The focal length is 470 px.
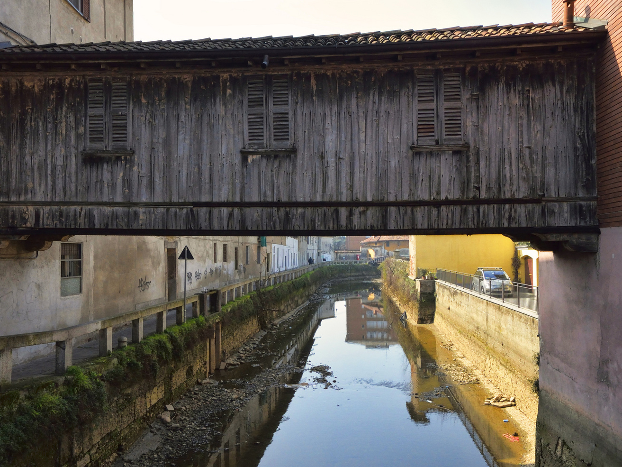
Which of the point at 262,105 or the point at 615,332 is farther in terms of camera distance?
the point at 262,105

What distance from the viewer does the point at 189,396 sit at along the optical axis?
12092 millimetres

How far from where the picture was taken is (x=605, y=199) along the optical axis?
7.28 metres

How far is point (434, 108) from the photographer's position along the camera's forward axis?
26.3 feet

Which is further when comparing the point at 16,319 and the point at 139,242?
the point at 139,242

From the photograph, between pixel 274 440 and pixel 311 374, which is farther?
pixel 311 374

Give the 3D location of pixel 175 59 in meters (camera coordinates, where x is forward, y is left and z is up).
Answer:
(7.98, 2.28, 2.93)

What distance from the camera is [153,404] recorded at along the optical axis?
10.2 m

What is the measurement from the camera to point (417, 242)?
30249mm

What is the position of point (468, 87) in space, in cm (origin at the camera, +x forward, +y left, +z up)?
(795, -260, 240)

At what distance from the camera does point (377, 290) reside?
2037 inches

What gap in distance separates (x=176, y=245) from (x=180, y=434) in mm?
9189

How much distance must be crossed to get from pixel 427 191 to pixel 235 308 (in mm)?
11937

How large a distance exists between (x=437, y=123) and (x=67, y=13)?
373 inches

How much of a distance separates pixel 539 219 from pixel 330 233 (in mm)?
3361

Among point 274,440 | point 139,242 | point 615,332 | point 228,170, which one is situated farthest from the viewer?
point 139,242

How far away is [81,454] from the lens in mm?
7283

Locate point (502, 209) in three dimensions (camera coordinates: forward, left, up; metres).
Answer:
(7.78, -3.09, 0.39)

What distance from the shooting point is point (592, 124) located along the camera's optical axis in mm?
7604

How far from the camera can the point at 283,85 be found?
8.25 meters

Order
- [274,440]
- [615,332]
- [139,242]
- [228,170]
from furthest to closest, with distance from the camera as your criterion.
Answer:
[139,242], [274,440], [228,170], [615,332]

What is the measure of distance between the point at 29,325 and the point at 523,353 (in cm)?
1162

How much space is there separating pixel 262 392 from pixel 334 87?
9.25 m
